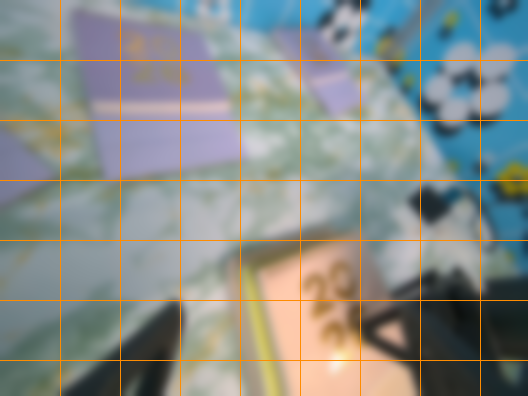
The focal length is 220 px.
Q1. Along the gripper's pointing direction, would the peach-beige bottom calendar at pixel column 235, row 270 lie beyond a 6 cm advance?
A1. Yes.

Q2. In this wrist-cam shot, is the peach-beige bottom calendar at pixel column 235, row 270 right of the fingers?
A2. No.

